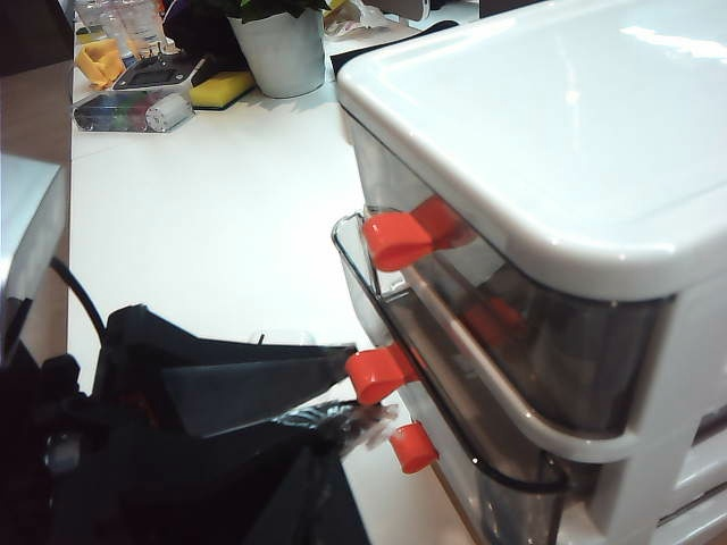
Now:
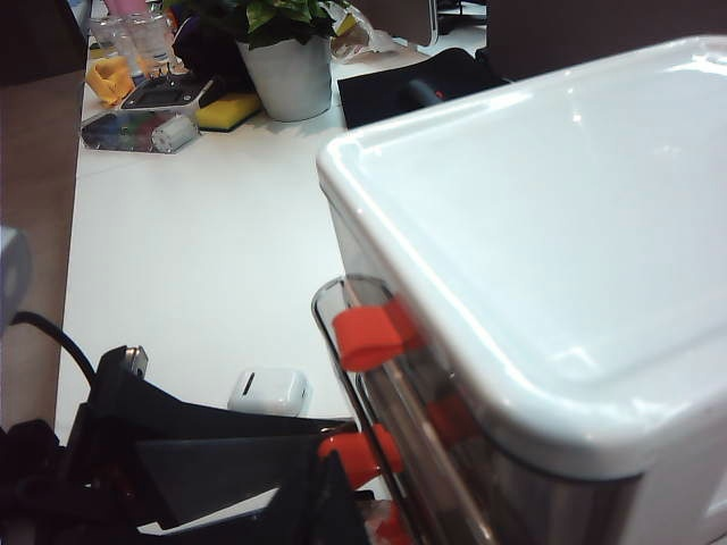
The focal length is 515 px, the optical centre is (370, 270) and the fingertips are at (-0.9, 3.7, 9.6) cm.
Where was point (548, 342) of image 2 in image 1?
[569, 201]
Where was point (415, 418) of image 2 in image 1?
[442, 320]
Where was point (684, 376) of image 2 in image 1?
[698, 215]
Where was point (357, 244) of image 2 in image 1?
[382, 154]
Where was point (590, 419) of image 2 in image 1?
[620, 246]
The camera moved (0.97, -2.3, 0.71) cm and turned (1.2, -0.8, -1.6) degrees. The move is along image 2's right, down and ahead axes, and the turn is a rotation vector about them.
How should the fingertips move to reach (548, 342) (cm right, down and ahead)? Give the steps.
Same point in image 1: (569, 201)
Lens distortion: small
With the camera's turn undone = (569, 201) rotated by (-1.2, 0.8, 1.6) degrees = (579, 217)
Parallax in y = 217 - 342 = -125 px
Pixels from centre = 217 - 270 = -53 px
Depth = (focal length * move down - pixels from centre * move ahead) / parallax = (515 * (-2.3) - (-53) * 0.71) / (-125) = (-1184.5 - (-37.63)) / (-125) = -1146.87 / (-125) = 9.2 cm
Right of the camera = (x - centre x) * depth / focal length = (548 - 370) * 9.2 / 515 = 3.2 cm
Down from the camera = (y - centre y) * depth / focal length = (342 - 270) * 9.2 / 515 = 1.3 cm
Offset = (right, down, depth) - fingertips = (3.2, 1.3, 9.2) - (-0.9, 3.7, 9.6) = (4.1, -2.4, -0.4) cm
Between the fingers? no
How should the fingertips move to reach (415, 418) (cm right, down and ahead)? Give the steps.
Same point in image 1: (442, 320)
Lens distortion: small
With the camera's turn undone = (442, 320) rotated by (-1.2, 0.8, 1.6) degrees = (448, 333)
Parallax in y = 333 - 418 = -85 px
Pixels from centre = 333 - 270 = 63 px
Depth = (focal length * move down - pixels from centre * move ahead) / parallax = (515 * (-2.3) - 63 * 0.71) / (-85) = (-1184.5 - 44.73) / (-85) = -1229.23 / (-85) = 14.5 cm
Right of the camera = (x - centre x) * depth / focal length = (415 - 370) * 14.5 / 515 = 1.3 cm
Down from the camera = (y - centre y) * depth / focal length = (418 - 270) * 14.5 / 515 = 4.2 cm
Offset = (right, down, depth) - fingertips = (1.3, 4.2, 14.5) - (-0.9, 3.7, 9.6) = (2.2, 0.5, 4.9) cm
Between the fingers? no
